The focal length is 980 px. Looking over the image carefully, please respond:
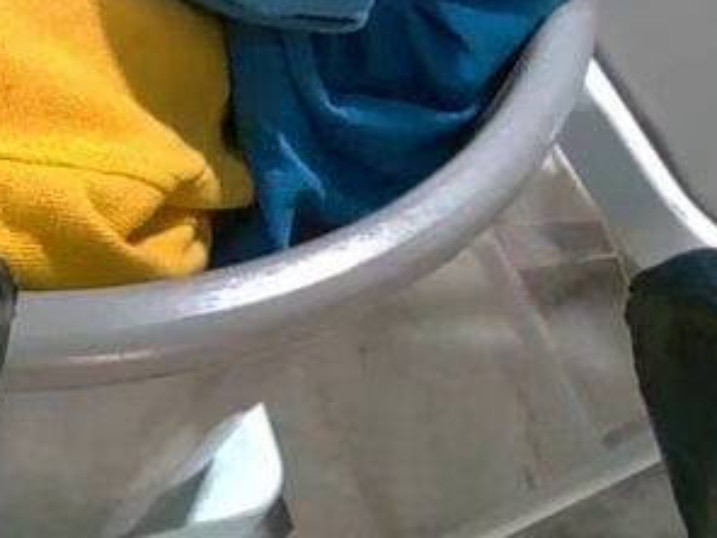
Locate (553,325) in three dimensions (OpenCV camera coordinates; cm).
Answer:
(19.0, 5.6, 100.0)

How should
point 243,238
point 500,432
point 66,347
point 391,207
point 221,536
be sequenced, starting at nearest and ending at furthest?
1. point 66,347
2. point 391,207
3. point 243,238
4. point 221,536
5. point 500,432

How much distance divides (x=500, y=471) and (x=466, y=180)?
71.5 centimetres

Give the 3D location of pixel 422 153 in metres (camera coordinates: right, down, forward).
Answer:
(0.017, -0.031, 0.267)

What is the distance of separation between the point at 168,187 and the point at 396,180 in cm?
7.9

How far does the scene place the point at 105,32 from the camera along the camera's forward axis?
20.9 cm

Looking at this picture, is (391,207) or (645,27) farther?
(645,27)

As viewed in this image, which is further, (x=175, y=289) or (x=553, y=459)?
(x=553, y=459)

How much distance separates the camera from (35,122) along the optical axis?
18.9cm

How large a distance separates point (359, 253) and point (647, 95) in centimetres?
37.6

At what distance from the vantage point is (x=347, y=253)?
199 millimetres

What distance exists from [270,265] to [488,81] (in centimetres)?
10.5

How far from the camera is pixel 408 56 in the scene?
0.862 ft

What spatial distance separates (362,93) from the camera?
10.26 inches

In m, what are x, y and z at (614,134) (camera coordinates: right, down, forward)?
(0.130, -0.069, 0.521)

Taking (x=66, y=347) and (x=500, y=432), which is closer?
(x=66, y=347)

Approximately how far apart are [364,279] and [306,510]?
66.0 centimetres

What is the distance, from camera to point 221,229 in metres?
0.25

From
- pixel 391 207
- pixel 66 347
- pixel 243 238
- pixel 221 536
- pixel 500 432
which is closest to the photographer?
pixel 66 347

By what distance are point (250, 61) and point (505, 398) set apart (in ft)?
2.41

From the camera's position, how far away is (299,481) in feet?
2.75

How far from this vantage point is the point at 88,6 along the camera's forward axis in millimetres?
205

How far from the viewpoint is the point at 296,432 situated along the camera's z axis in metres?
0.86
